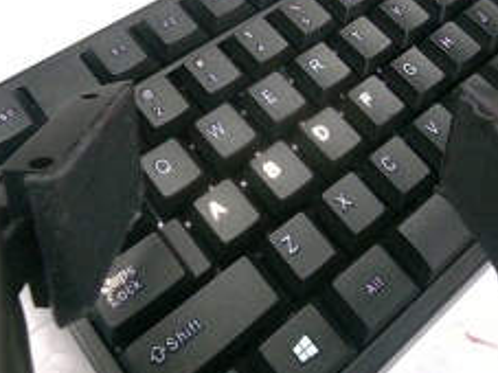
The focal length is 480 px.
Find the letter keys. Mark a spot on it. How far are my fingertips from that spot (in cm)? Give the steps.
Where the fingertips would meet: pixel (282, 139), depth ~ 10.8 cm
Letter keys: pixel (301, 176), depth ~ 13.1 cm
Ahead = object depth - fingertip depth = 13.1 - 10.8 = 2.3 cm
Right of the fingertips ~ 0.6 cm
Down from the fingertips ~ 0.9 cm
Distance = sqrt(ahead**2 + right**2 + down**2) = sqrt(2.3**2 + 0.6**2 + 0.9**2) = 2.5 cm
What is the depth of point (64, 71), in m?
0.143
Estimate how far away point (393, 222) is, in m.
0.132
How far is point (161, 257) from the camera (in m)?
0.119
